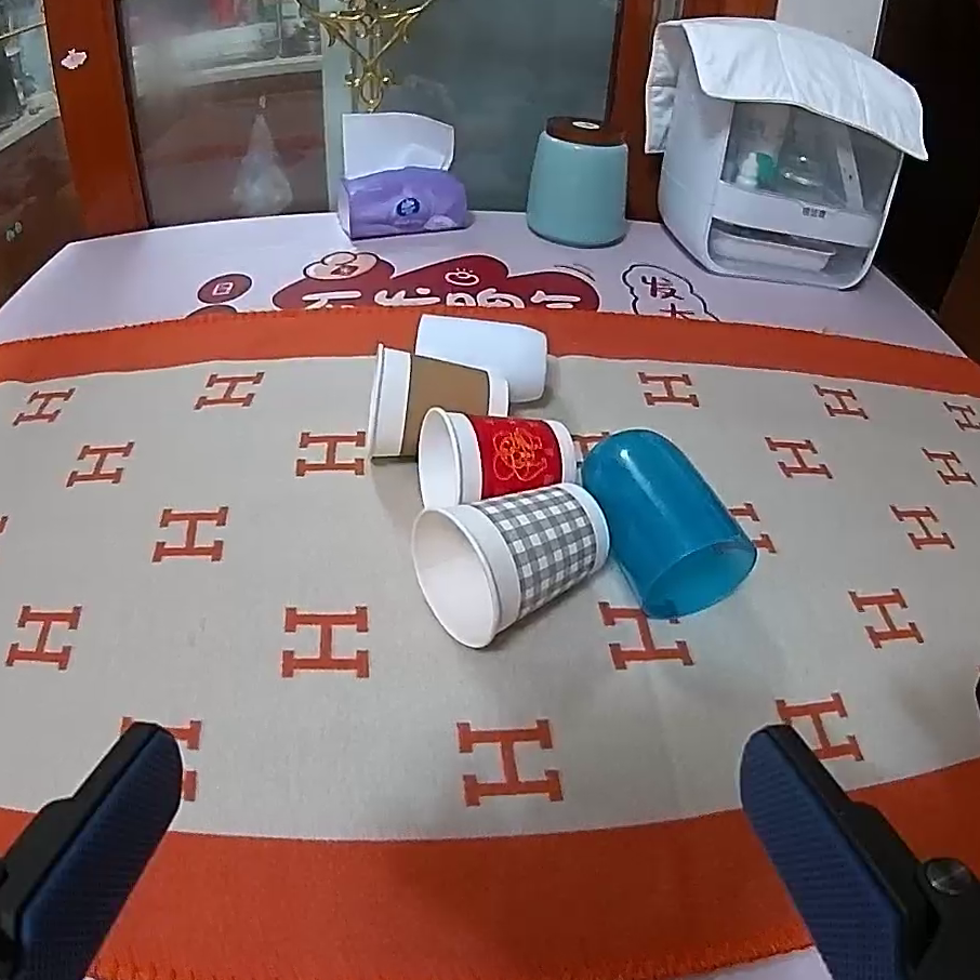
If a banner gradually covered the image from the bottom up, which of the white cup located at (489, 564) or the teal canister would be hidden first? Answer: The white cup.
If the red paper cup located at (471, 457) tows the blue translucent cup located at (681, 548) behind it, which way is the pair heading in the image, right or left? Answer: Left.
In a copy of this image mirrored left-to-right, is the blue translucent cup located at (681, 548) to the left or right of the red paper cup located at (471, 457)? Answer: Left.
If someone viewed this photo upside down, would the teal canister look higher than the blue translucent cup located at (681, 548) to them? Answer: No.
